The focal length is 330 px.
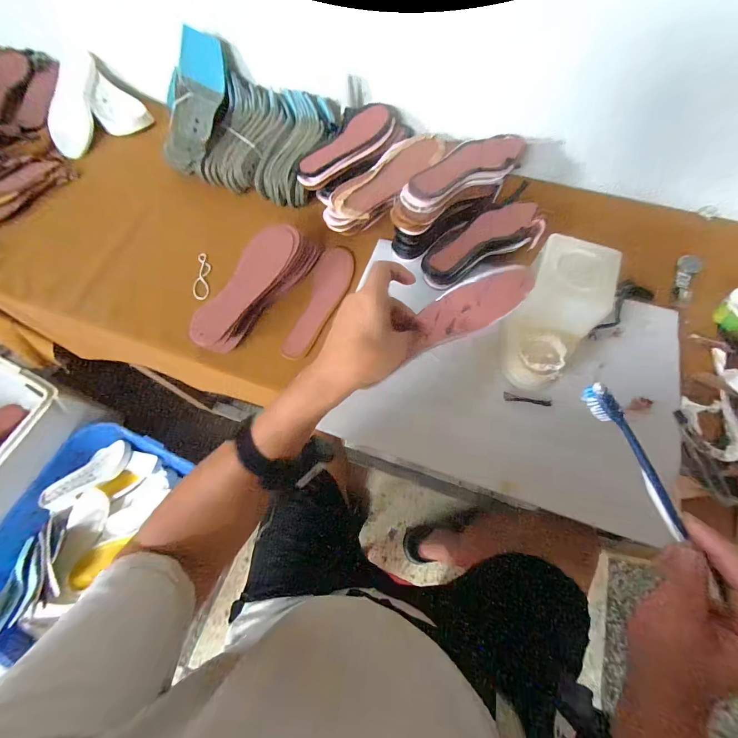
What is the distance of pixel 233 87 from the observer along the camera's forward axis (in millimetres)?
662

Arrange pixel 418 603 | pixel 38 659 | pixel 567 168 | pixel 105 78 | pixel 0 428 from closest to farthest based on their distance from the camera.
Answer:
pixel 38 659 → pixel 418 603 → pixel 567 168 → pixel 105 78 → pixel 0 428

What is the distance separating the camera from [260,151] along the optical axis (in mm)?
641

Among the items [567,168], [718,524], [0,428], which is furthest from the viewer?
[0,428]

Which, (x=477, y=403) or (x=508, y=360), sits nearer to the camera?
(x=508, y=360)

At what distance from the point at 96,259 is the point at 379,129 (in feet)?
2.43

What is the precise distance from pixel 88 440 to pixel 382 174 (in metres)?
1.11

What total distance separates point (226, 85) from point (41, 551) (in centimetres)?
126.7

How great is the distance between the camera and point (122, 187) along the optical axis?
79.3 cm

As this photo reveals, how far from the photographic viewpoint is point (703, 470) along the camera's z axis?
436 mm

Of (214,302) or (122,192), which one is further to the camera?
(122,192)

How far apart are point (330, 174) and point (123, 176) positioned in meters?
0.56

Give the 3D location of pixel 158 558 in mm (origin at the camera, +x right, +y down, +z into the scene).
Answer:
(-179, 161, 278)

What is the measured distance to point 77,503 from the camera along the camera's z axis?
0.95 meters

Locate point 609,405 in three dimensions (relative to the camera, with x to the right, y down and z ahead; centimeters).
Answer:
(18.1, 2.8, 24.7)

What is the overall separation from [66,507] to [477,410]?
118.3cm

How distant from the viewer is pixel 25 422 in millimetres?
900

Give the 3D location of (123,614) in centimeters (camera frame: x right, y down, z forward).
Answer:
(-18.8, 18.7, 24.9)

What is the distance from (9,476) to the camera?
902 millimetres

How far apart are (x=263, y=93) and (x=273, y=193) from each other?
228mm

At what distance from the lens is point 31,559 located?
899 mm

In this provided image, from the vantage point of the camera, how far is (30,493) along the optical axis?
0.92 metres
